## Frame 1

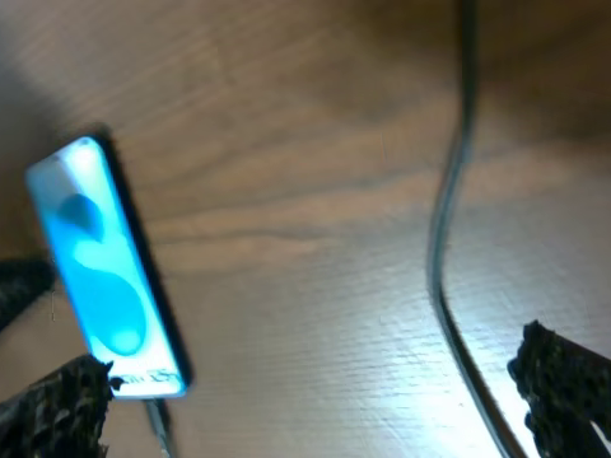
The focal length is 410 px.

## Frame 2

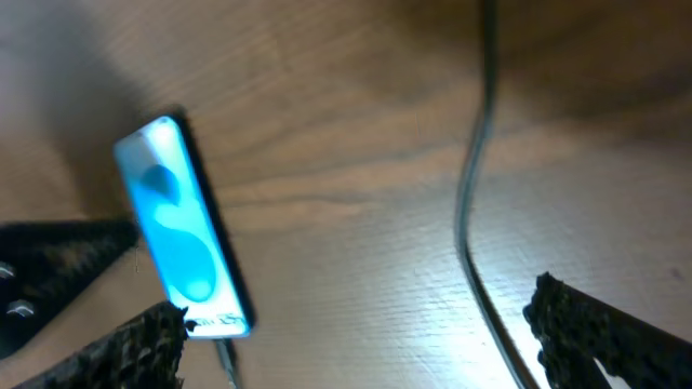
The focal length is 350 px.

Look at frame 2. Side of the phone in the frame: left.
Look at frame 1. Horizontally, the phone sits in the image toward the left.
